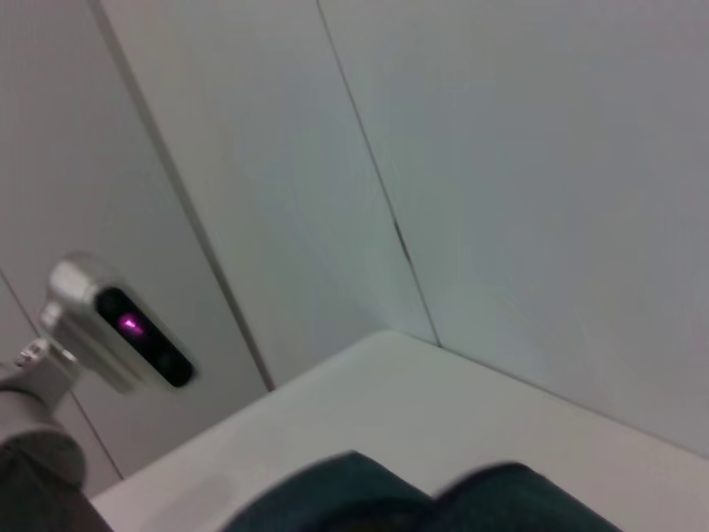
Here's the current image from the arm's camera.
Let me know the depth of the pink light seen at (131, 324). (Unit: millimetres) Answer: The distance from the camera to the pink light seen at (131, 324) is 382 millimeters.
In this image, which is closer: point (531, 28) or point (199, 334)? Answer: Of point (531, 28) and point (199, 334), the lower depth value goes to point (531, 28).
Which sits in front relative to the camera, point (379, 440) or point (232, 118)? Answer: Comparing point (379, 440) and point (232, 118), the smaller distance from the camera belongs to point (379, 440).
